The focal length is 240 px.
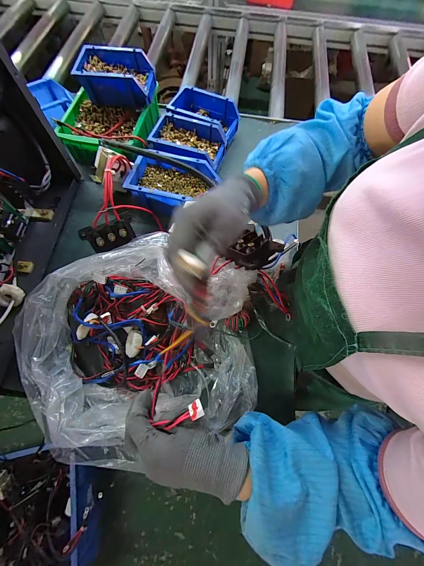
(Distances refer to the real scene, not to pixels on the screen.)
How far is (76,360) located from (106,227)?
0.782ft

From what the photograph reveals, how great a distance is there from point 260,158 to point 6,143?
1.440 ft

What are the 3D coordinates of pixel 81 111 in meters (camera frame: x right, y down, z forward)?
(-0.312, -0.410, 0.573)

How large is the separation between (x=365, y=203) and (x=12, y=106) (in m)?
0.568

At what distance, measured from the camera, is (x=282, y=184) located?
0.288 metres

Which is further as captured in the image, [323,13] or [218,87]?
[218,87]

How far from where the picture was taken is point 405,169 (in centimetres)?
19.4

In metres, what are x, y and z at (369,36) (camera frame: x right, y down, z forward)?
(0.629, -0.983, 0.955)

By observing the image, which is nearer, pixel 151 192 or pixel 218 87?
pixel 151 192

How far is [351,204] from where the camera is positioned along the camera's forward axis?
0.236 meters

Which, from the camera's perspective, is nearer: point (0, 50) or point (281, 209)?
point (281, 209)

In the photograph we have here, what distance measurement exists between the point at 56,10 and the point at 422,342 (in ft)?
4.692

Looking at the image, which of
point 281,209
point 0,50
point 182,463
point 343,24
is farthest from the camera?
point 343,24

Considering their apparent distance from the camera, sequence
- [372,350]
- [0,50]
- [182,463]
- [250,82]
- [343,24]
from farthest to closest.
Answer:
[250,82], [343,24], [0,50], [182,463], [372,350]

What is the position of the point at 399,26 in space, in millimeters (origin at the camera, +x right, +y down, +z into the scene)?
(742, -1013, 947)

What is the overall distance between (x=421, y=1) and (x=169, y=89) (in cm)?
132.6

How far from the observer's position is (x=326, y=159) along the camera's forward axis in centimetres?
29.0

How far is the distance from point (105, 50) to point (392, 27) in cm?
114.4

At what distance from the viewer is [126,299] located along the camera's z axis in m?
0.399

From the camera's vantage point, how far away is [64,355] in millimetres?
396

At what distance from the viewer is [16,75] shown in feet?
1.226

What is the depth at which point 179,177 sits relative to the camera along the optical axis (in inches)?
20.75

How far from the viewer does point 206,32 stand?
2.969 feet
